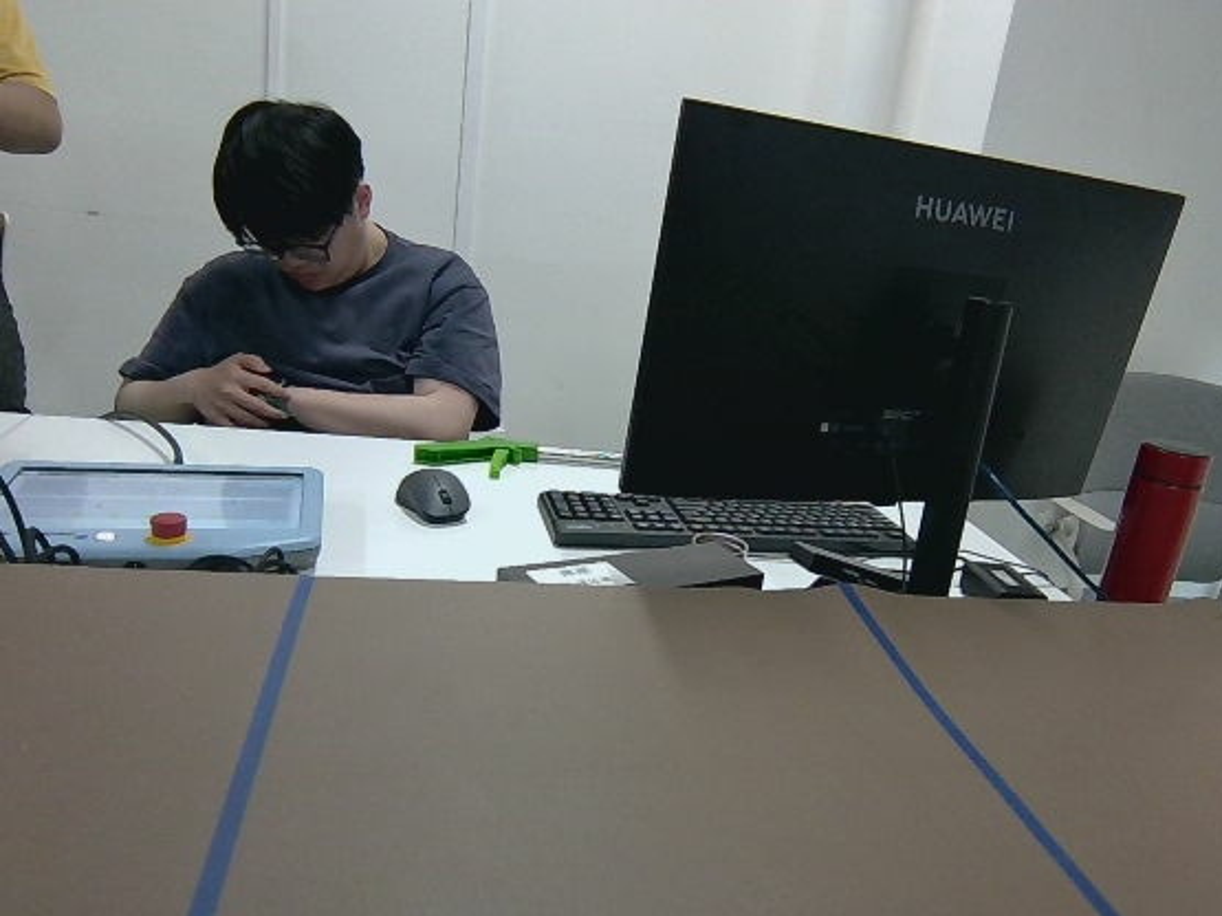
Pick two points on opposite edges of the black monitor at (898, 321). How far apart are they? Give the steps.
Actual size ≈ 31.1 cm
Endpoints: (863, 497), (933, 148)
Apparent size = √((933 − 863)² + (497 − 148)²) = 356 px
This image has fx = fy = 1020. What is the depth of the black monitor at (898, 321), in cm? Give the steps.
Distance from the camera = focal length × actual size / apparent size = 1020 × 31.1 / 356 = 89.1 cm
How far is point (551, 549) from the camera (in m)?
1.08
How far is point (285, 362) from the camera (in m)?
1.54
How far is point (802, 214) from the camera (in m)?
0.81
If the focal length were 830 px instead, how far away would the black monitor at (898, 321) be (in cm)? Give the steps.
Distance from the camera = focal length × actual size / apparent size = 830 × 31.1 / 356 = 72.5 cm
